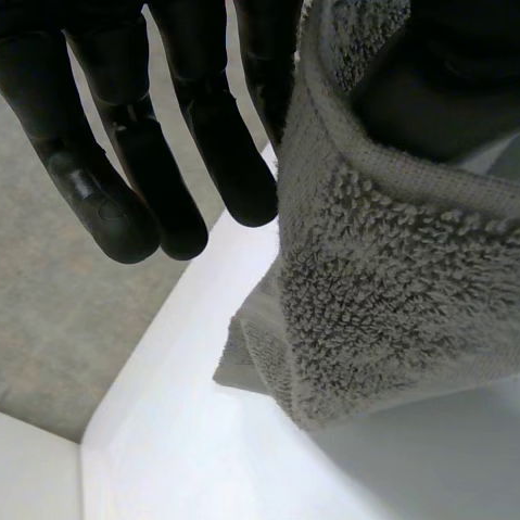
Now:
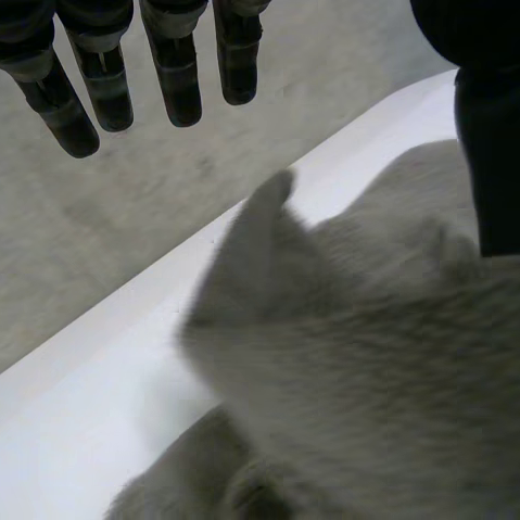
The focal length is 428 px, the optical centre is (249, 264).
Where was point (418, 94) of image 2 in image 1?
out of view
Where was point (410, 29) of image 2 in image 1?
out of view
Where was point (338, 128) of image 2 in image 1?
out of view
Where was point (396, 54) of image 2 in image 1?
out of view
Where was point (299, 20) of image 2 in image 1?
out of view
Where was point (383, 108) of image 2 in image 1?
out of view
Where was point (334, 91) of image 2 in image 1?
out of view
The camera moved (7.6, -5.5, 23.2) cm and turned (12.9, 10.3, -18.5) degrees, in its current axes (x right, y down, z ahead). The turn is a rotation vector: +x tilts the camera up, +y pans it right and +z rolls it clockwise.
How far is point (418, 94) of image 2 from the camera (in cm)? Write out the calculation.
Same point in image 1: out of view, so can't triangulate
Estimated depth ≈ 68.0 cm
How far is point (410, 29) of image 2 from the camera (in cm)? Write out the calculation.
Same point in image 1: out of view, so can't triangulate
Estimated depth ≈ 83.5 cm
